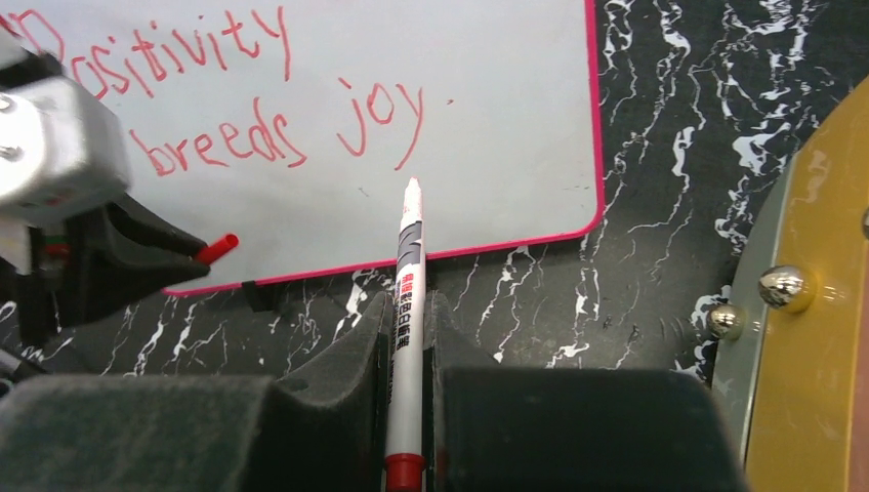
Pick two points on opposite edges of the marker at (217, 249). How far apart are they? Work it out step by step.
Physical span ≈ 3.1 cm
Opposite edges: (198, 262), (236, 237)
Apparent span = √((236 - 198)² + (262 - 237)²) = 45 px
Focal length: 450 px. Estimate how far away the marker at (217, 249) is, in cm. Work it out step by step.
Depth = focal length × physical span / apparent span = 450 × 3.1 / 45 = 31.0 cm
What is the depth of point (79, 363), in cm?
46.0
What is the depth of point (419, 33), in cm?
29.3
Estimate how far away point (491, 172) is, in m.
0.336
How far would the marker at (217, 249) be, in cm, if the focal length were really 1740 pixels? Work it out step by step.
Depth = focal length × physical span / apparent span = 1740 × 3.1 / 45 = 119.9 cm
